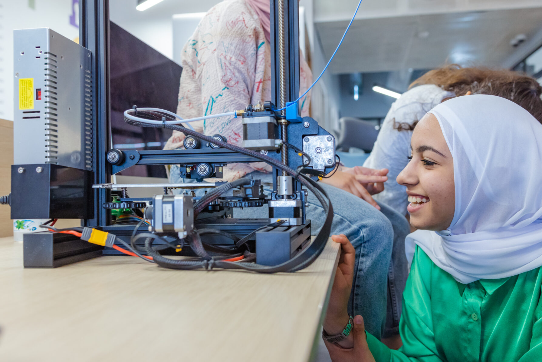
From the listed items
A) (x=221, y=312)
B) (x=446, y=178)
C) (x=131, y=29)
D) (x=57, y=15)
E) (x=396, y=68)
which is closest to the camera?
(x=221, y=312)

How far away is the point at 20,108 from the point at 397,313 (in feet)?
3.54

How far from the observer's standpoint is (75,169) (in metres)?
0.65

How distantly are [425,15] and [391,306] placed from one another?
418 centimetres

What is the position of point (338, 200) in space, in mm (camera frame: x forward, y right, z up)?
(1002, 152, -44)

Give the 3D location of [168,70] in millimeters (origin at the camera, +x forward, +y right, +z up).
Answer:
(1418, -328, 355)

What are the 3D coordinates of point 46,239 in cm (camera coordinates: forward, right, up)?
(55, -28, -7)

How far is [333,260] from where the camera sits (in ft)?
1.79

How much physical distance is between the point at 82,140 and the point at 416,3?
4.65 m

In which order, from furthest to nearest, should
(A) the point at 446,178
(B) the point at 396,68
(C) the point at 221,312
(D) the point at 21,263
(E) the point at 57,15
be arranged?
(B) the point at 396,68
(E) the point at 57,15
(A) the point at 446,178
(D) the point at 21,263
(C) the point at 221,312

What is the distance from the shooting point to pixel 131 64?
116 cm

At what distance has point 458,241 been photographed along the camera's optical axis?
0.77 metres

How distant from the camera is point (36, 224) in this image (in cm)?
80

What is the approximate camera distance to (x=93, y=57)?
74cm

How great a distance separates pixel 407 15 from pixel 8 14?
12.0ft

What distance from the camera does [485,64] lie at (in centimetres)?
183

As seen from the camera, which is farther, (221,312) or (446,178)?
(446,178)

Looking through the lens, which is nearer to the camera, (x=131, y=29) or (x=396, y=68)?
(x=131, y=29)

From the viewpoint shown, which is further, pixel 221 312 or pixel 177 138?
pixel 177 138

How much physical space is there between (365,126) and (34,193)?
10.1 feet

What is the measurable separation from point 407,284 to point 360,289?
3.9 inches

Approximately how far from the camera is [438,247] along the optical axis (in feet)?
2.79

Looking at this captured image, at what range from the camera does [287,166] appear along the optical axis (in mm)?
646
